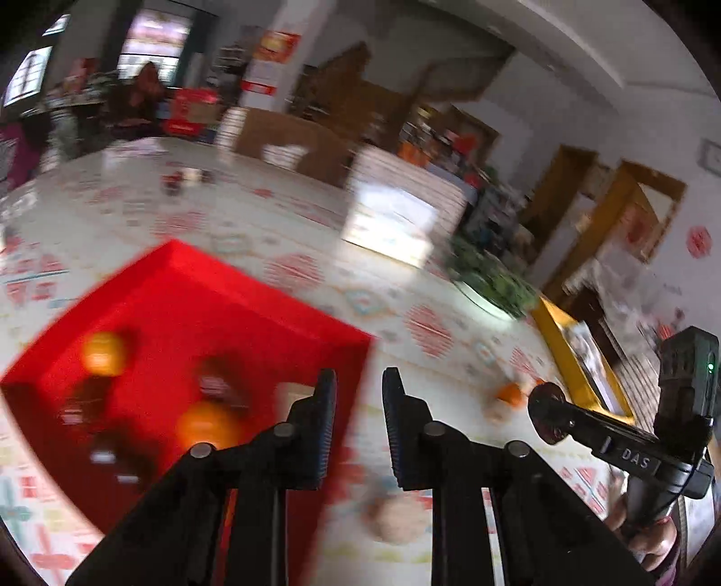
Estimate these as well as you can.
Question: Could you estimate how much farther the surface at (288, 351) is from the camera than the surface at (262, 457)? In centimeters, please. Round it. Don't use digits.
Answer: Seventeen centimetres.

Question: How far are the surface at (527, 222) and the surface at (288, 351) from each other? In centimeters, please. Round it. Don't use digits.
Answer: Four hundred five centimetres.

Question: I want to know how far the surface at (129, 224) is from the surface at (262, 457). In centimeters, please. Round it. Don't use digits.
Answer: Thirty-eight centimetres.

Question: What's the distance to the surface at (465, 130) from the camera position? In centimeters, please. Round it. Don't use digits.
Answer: Three hundred sixty-eight centimetres.

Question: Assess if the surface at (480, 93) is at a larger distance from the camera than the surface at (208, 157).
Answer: Yes.

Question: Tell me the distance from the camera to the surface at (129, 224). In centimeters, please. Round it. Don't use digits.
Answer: Twenty-six centimetres.

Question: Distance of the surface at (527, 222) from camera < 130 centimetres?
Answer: No.

